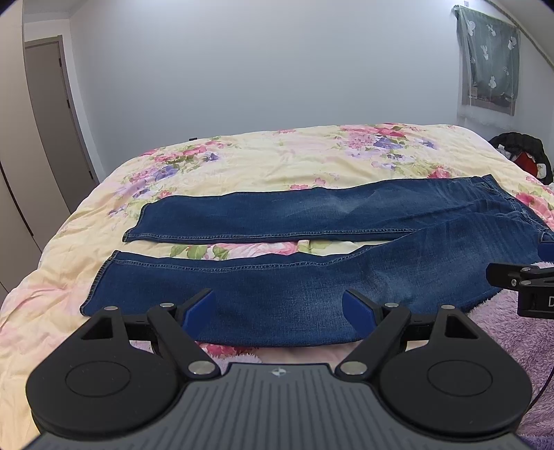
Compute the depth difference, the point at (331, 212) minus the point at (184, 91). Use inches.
-57.8
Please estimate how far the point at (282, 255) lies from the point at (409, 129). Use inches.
35.9
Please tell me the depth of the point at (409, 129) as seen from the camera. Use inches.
37.4
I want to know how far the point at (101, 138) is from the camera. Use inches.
92.0
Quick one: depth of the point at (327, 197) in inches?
23.1
